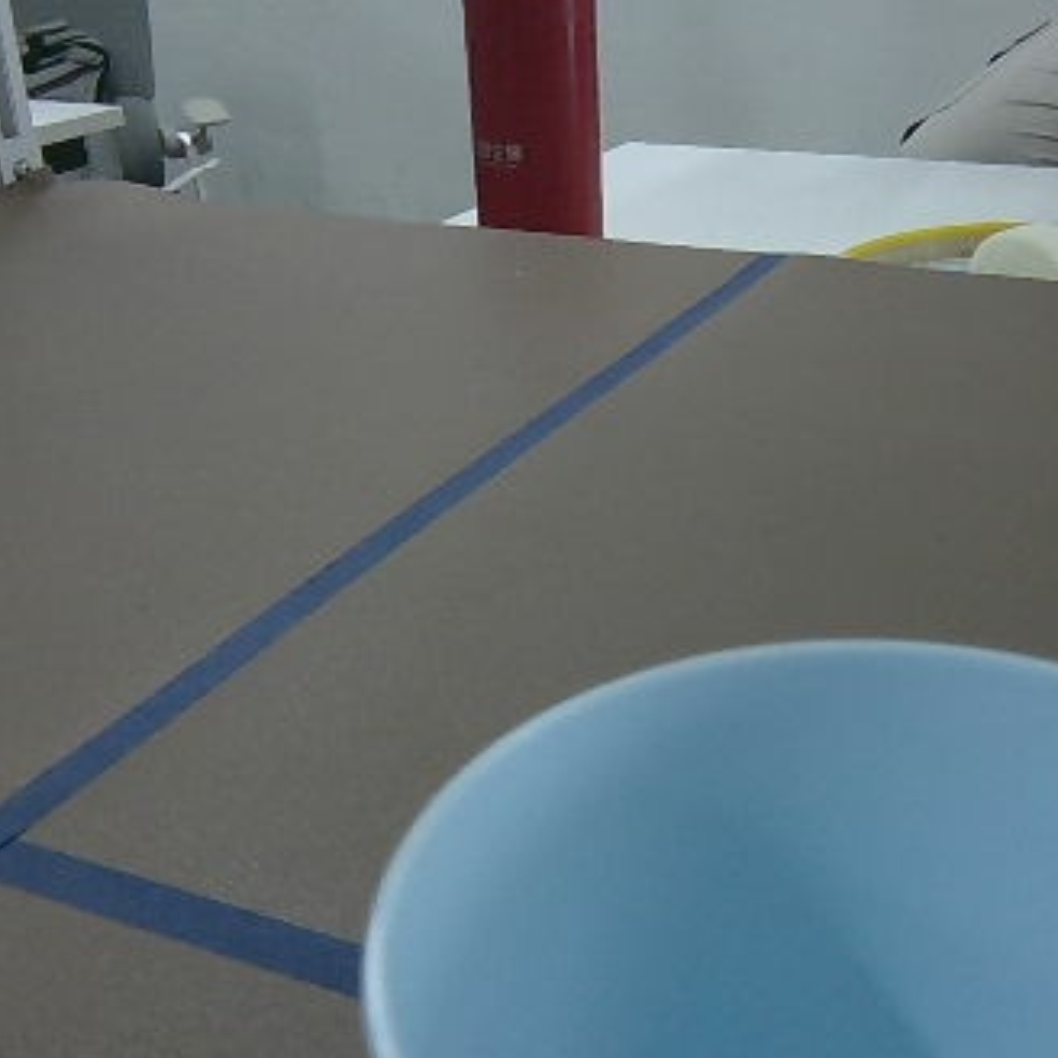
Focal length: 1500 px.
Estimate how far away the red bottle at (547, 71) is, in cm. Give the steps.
Real size ≈ 6.4 cm
Edge pixels: (467, 75), (599, 69)
Apparent size = √((599 − 467)² + (75 − 69)²) = 132 px
Depth = focal length × real size / apparent size = 1500 × 6.4 / 132 = 72.7 cm
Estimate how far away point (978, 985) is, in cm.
14.3
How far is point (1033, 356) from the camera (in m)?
0.47
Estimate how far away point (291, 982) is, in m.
0.23
